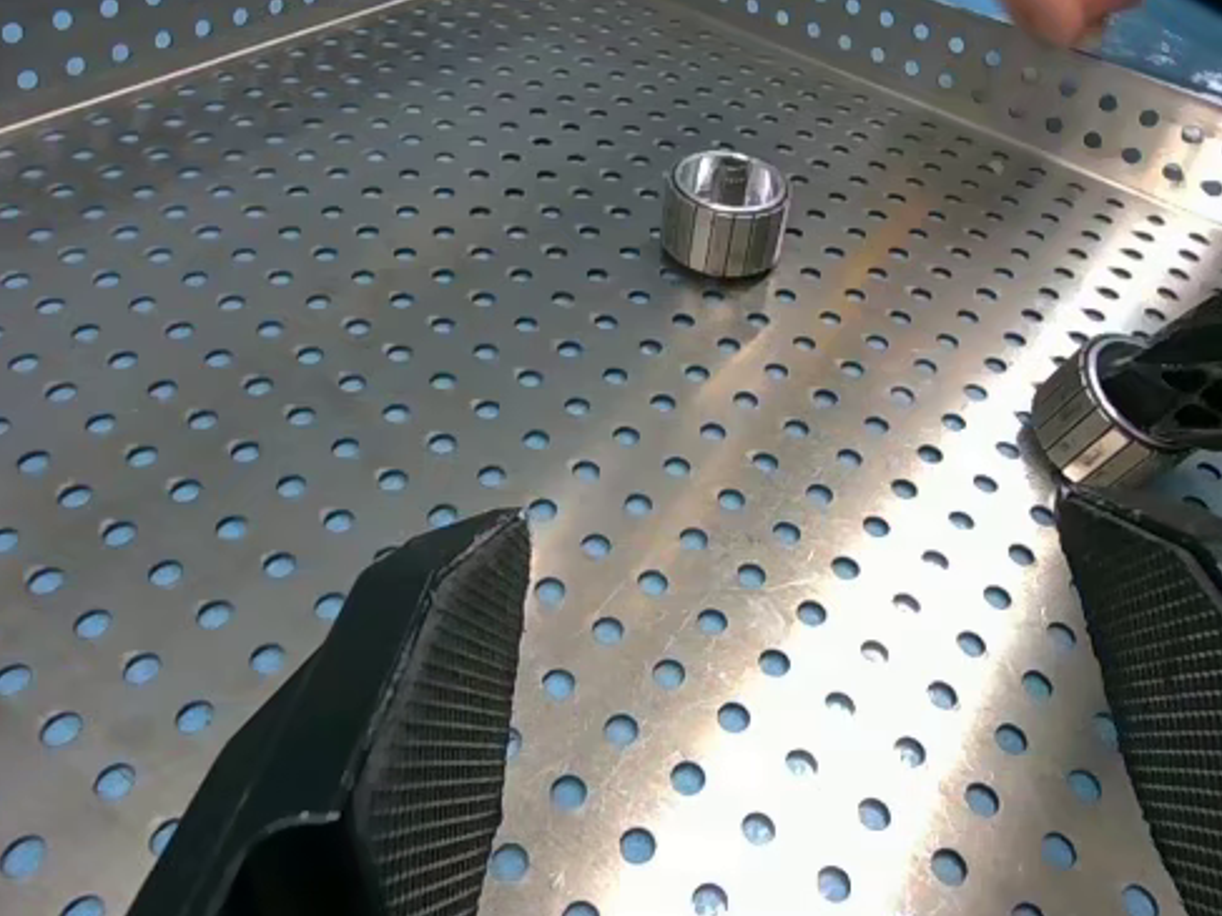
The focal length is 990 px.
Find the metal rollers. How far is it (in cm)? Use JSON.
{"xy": [728, 212], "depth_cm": 26.3}
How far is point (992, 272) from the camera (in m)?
0.303
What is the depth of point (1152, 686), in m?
0.086
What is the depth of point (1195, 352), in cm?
20.9
